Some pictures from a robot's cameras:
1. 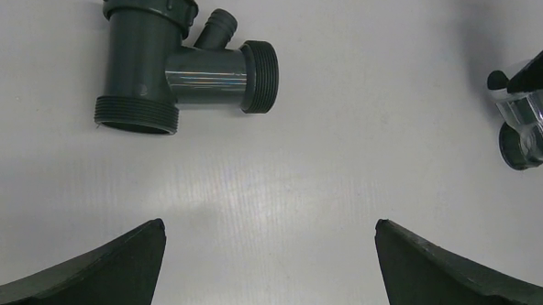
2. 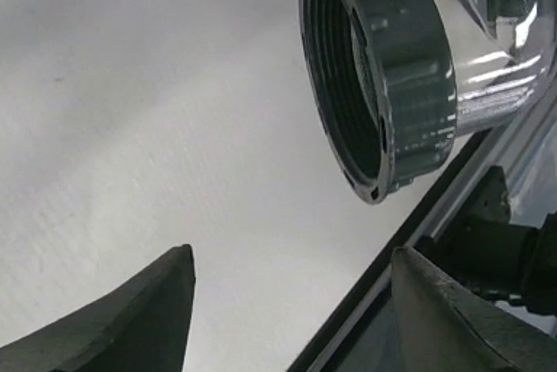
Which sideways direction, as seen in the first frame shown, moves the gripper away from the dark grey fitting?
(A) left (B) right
B
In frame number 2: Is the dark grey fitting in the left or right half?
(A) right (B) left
A
